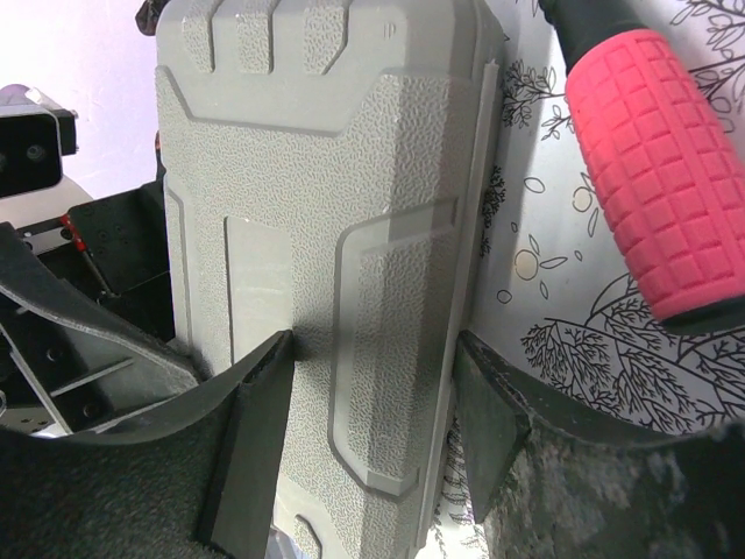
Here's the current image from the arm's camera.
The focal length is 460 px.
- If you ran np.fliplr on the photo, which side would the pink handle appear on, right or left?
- left
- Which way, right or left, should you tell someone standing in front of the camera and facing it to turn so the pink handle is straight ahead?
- left
